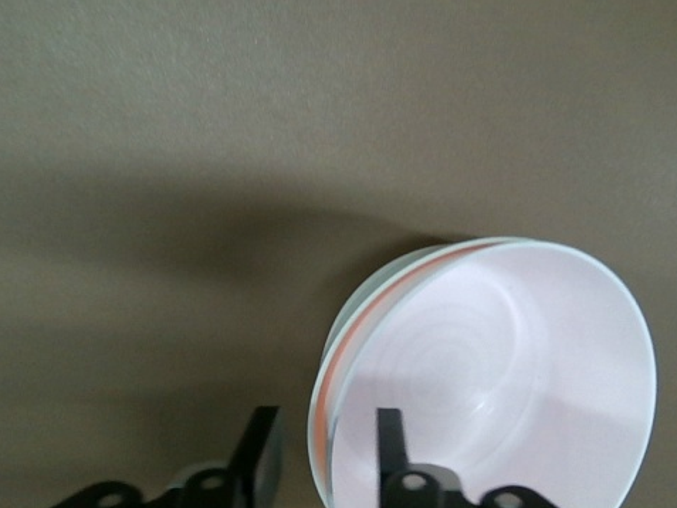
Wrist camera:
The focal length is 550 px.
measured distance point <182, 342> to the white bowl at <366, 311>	74 mm
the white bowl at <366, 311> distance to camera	182 mm
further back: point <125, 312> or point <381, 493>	point <125, 312>
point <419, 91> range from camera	205 mm
